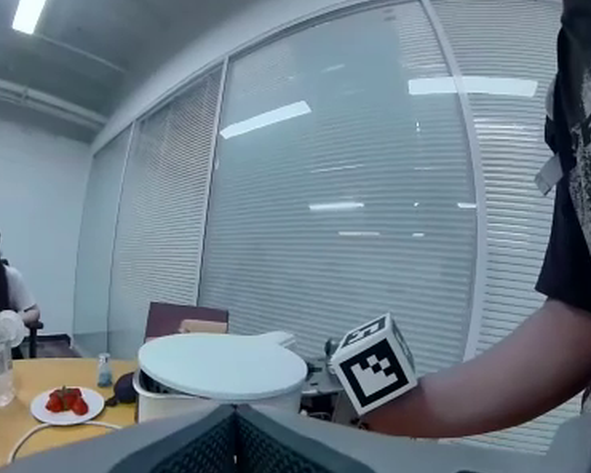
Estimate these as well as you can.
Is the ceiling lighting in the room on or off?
Switched on
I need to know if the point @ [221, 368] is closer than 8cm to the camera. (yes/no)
no
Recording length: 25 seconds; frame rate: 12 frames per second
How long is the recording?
The recording is 25 seconds long.
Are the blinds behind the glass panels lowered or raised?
Lowered
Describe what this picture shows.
A gripper's view of a room with a plate of red fruit on a wooden table, a white pot-like container with a flat pale board on top, a person's arm beside a cube with black-and-white markers, and glass panels with blinds behind.
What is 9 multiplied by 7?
9 multiplied by 7 is 63.
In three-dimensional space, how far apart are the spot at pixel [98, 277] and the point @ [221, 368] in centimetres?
231cm
